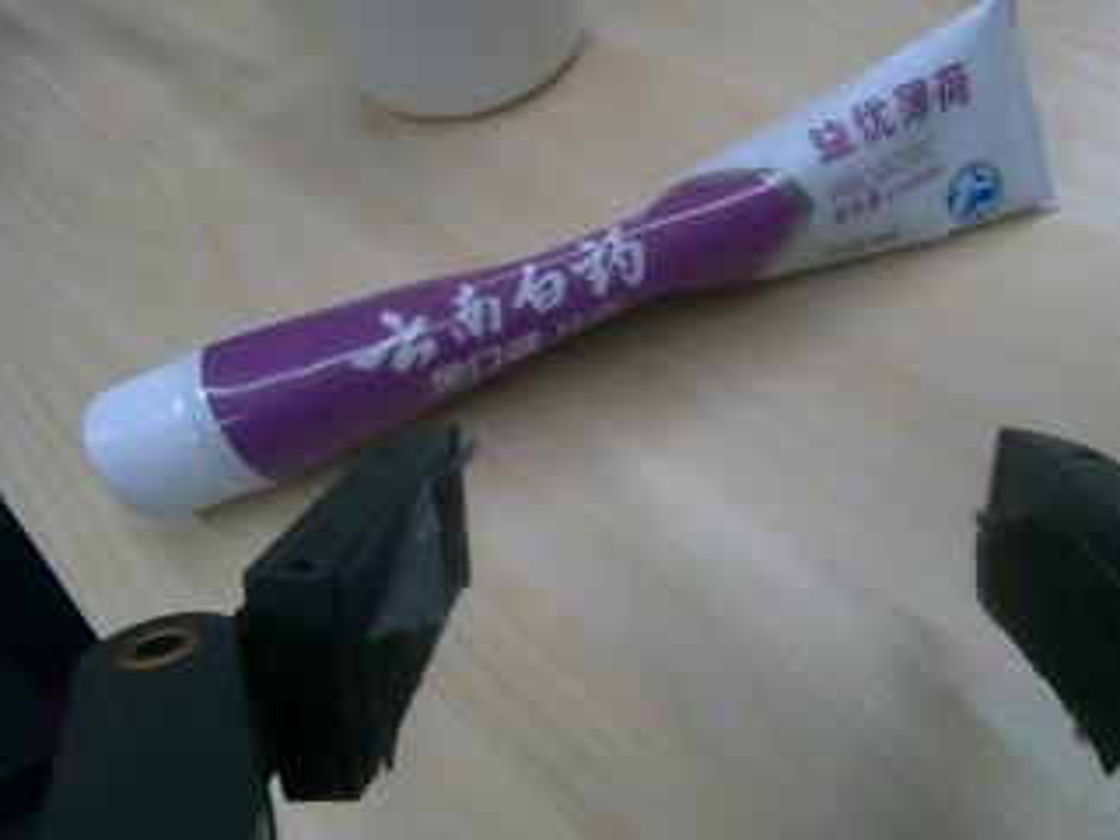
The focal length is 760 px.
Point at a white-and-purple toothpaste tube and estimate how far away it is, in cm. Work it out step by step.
Pixel: (904, 162)
Endpoints: (123, 500), (1032, 98)
Apparent size = sqrt((1032 - 123)**2 + (500 - 98)**2) = 994 px
Physical size ~ 19.0 cm
Depth = focal length * physical size / apparent size = 760 * 19.0 / 994 = 14.5 cm
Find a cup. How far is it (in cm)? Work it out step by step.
Pixel: (446, 57)
Endpoints: (344, 59), (568, 59)
Apparent size = 568 - 344 = 224 px
Physical size ~ 5.9 cm
Depth = focal length * physical size / apparent size = 760 * 5.9 / 224 = 20.0 cm
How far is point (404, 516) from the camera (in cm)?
7.6
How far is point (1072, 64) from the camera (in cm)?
19.4
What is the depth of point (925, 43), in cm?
14.5
